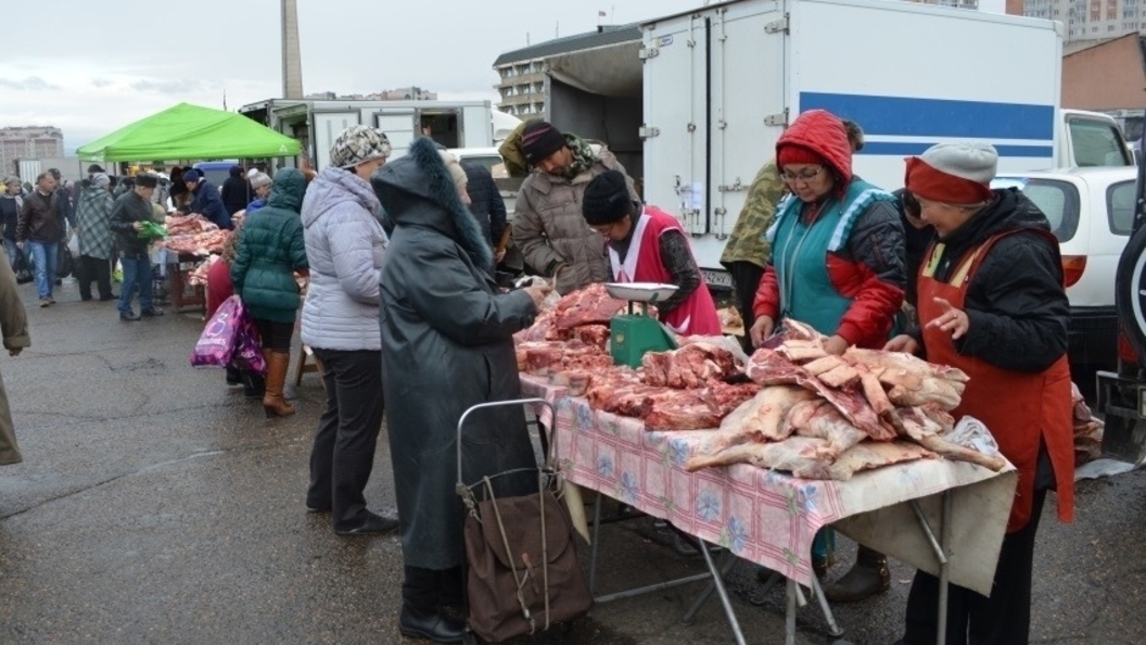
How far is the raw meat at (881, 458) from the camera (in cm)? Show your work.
Edge pixels: (829, 478), (930, 451)
Actual size ≈ 30.4 cm
Size in pixels = √((930 − 829)² + (478 − 451)²) = 105 px
Focal length ≈ 1060 px
Depth = focal length × actual size ÷ size in pixels = 1060 × 30.4 ÷ 105 = 306.9 cm
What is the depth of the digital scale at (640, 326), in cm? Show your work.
Edge pixels: (636, 282), (636, 367)
Actual size ≈ 35.2 cm
Size in pixels = 367 − 282 = 85 px
Depth = focal length × actual size ÷ size in pixels = 1060 × 35.2 ÷ 85 = 439.0 cm
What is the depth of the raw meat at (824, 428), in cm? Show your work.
Edge pixels: (796, 404), (850, 448)
Actual size ≈ 20.7 cm
Size in pixels = √((850 − 796)² + (448 − 404)²) = 70 px
Depth = focal length × actual size ÷ size in pixels = 1060 × 20.7 ÷ 70 = 313.5 cm
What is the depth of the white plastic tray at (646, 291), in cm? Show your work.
Edge pixels: (605, 287), (678, 289)
Actual size ≈ 29.1 cm
Size in pixels = √((678 − 605)² + (289 − 287)²) = 73 px
Depth = focal length × actual size ÷ size in pixels = 1060 × 29.1 ÷ 73 = 422.5 cm
